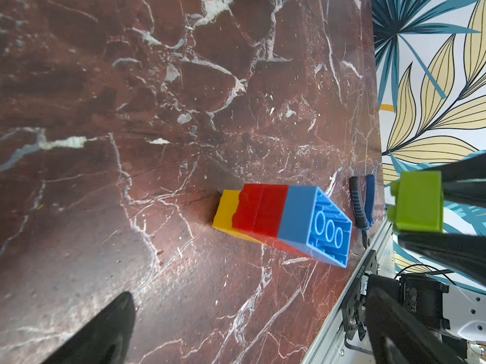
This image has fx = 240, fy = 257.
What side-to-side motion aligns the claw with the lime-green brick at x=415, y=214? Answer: 8.9 cm to the right
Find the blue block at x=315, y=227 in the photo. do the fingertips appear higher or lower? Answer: lower
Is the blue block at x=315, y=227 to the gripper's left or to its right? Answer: right
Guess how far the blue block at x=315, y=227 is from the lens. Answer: 13.6 cm
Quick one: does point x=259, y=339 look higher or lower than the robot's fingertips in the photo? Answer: lower
